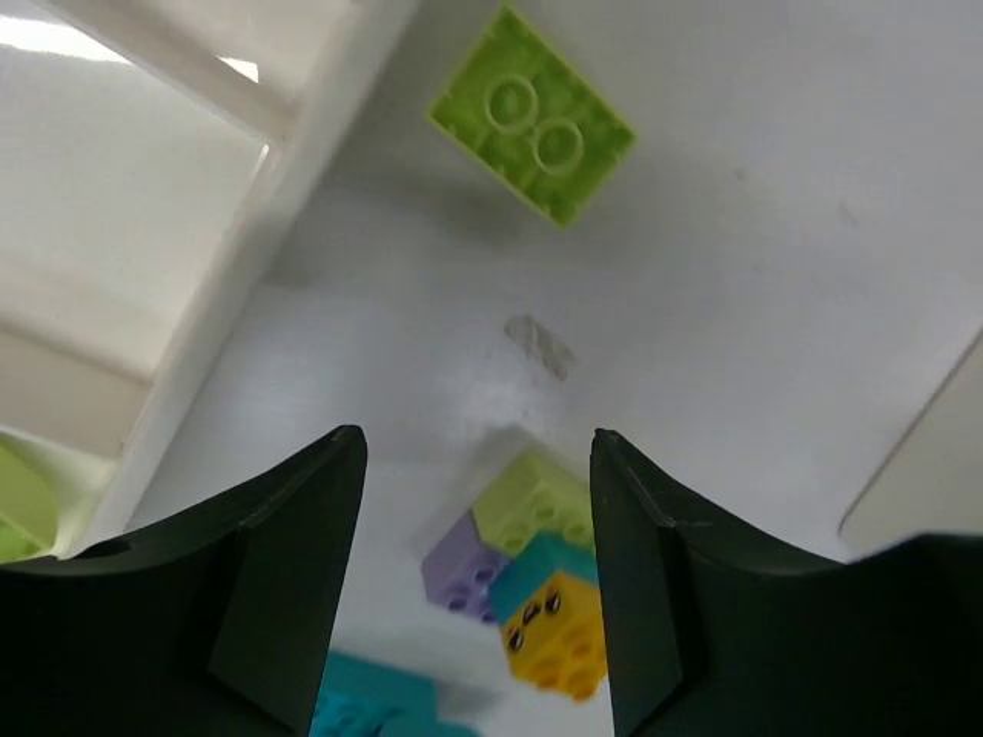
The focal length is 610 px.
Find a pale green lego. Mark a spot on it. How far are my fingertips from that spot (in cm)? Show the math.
Where the fingertips would meet: pixel (466, 441), depth ≈ 14.9 cm
Pale green lego: pixel (532, 134), depth ≈ 14.9 cm
Forward = object depth - fingertip depth = 14.9 - 14.9 = 0.0 cm
Right of the fingertips ≈ 1.6 cm
Down from the fingertips ≈ -7.6 cm
Straight-line distance = √(forward² + right² + down²) = √(0.0² + 1.6² + (-7.6)²) = 7.8 cm
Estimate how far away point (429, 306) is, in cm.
18.7
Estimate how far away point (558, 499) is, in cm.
20.8
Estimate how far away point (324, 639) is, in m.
0.117
